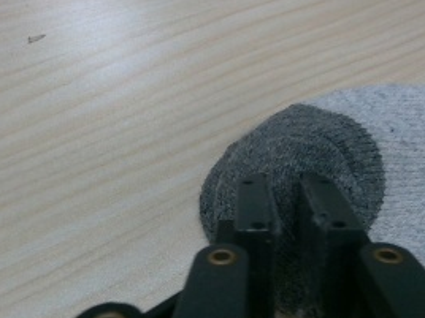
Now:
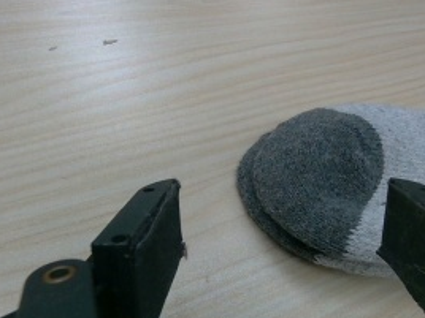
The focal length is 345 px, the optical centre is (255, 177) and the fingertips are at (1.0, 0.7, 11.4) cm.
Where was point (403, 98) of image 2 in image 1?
[414, 61]
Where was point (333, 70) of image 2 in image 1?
[322, 35]
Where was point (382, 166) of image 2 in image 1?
[383, 187]
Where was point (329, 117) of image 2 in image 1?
[304, 126]
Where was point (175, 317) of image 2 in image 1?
out of view
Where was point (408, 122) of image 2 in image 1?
[421, 107]
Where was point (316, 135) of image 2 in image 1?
[285, 158]
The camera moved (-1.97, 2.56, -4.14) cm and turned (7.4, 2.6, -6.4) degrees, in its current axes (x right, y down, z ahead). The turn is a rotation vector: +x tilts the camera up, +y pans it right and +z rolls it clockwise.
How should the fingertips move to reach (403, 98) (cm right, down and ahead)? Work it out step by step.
In image 1: (414, 61)
Lens distortion: small
Corrected for the turn = (414, 61) rotated by (-7.4, -2.6, 6.4) degrees = (400, 127)
Disparity in y = 127 − 98 = 29 px
Pixels from centre = 127 − 177 = -50 px
Depth = (focal length × move down − pixels from centre × move ahead) / disparity = (345 × 2.56 − (-50) × (-4.14)) / 29 = (883.2 − 207) / 29 = 676.2 / 29 = 23.3 cm
Right of the camera = (x − centre x) × depth / focal length = (403 − 255) × 23.3 / 345 = 10.0 cm
Down from the camera = (y − centre y) × depth / focal length = (98 − 177) × 23.3 / 345 = -5.3 cm
Offset = (right, down, depth) − fingertips = (10.0, -5.3, 23.3) − (1.0, 0.7, 11.4) = (9.0, -6.0, 11.9) cm
If I closed now, would that point be between the fingertips? no
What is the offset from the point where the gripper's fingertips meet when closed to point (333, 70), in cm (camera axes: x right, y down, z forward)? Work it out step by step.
In image 1: (322, 35)
Lens distortion: small
Corrected for the turn = (322, 35) rotated by (-7.4, -2.6, 6.4) degrees = (316, 93)
Disparity in y = 93 − 70 = 23 px
Pixels from centre = 93 − 177 = -84 px
Depth = (focal length × move down − pixels from centre × move ahead) / disparity = (345 × 2.56 − (-84) × (-4.14)) / 23 = (883.2 − 347.76) / 23 = 535.44 / 23 = 23.3 cm
Right of the camera = (x − centre x) × depth / focal length = (333 − 255) × 23.3 / 345 = 5.3 cm
Down from the camera = (y − centre y) × depth / focal length = (70 − 177) × 23.3 / 345 = -7.2 cm
Offset = (right, down, depth) − fingertips = (5.3, -7.2, 23.3) − (1.0, 0.7, 11.4) = (4.3, -7.9, 11.9) cm
If I closed now, would that point be between the fingertips? no
